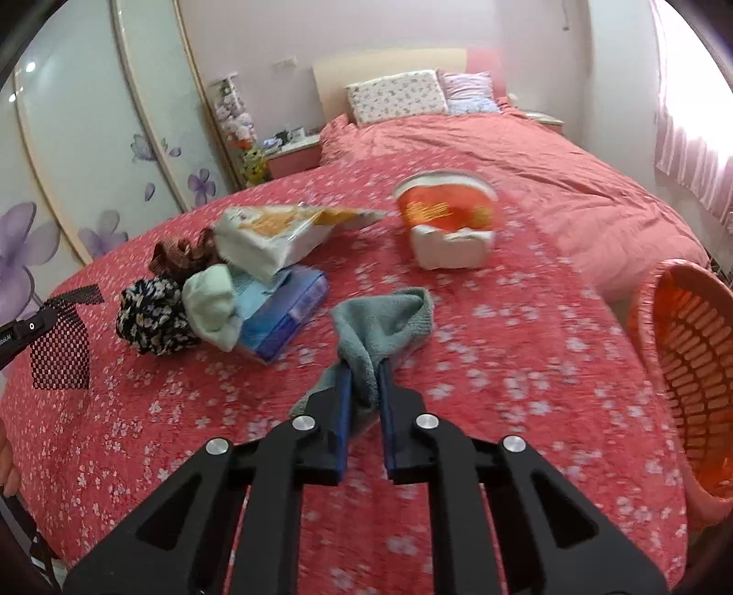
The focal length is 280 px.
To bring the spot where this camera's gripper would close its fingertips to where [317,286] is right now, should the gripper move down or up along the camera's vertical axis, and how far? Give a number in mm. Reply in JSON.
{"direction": "up", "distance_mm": 45}

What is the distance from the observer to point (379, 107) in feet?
5.082

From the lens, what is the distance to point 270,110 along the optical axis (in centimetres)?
169.0

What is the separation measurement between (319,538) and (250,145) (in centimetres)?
220.5

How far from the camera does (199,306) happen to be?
0.137m

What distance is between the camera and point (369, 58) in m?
1.453

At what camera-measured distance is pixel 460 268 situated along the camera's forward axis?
0.196 m

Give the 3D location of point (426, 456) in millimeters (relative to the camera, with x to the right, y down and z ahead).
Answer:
(16, 42, 66)

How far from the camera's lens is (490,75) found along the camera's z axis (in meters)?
1.511

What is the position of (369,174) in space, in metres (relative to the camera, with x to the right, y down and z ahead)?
(0.003, -0.164, 0.347)

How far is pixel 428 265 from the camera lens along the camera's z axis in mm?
192

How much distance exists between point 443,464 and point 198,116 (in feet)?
7.484

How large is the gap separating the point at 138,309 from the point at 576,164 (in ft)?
4.659

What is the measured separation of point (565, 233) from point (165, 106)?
2.020 m

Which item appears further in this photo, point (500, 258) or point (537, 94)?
point (537, 94)

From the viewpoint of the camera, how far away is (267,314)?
0.169 m

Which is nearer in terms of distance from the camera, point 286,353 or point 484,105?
point 286,353

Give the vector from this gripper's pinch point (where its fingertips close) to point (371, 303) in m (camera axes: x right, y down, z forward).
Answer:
(0.001, -0.034, 0.008)

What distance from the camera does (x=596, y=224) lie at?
565mm

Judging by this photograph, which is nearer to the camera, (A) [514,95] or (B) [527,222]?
(B) [527,222]

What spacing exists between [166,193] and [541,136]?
2091 millimetres

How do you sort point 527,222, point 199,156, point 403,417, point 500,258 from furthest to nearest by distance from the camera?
point 199,156 → point 527,222 → point 500,258 → point 403,417

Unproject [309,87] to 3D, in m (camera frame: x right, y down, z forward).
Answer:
(-0.425, -1.544, 1.608)

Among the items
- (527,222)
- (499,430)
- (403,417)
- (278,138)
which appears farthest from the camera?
(278,138)

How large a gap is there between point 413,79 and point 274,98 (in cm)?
101.1

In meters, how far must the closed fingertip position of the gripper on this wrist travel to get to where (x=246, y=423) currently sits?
0.079

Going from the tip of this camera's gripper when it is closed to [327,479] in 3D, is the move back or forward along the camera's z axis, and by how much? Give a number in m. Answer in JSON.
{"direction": "back", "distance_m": 0.066}
